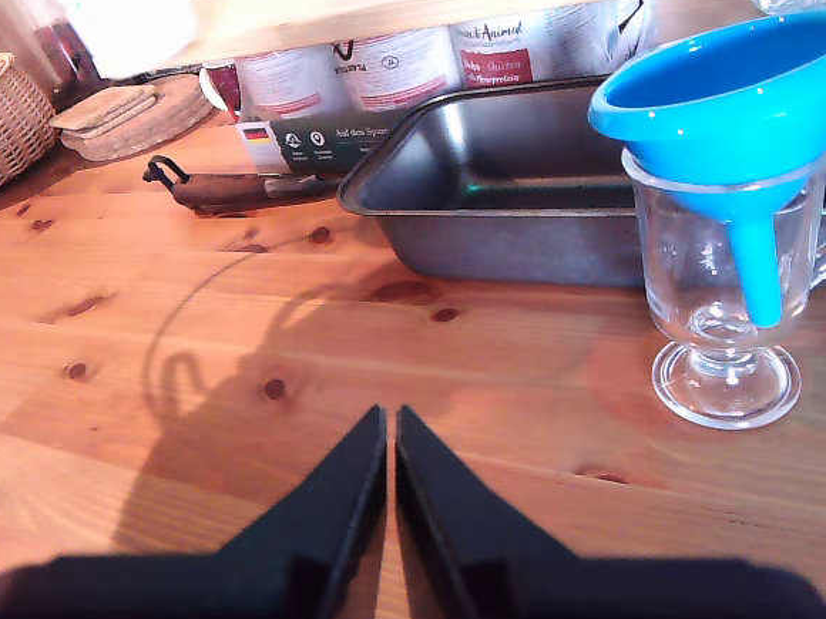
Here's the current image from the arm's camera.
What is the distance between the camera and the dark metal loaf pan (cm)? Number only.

45.7

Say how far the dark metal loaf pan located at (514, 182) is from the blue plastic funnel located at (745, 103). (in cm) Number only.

28.0

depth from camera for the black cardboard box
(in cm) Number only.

54.0

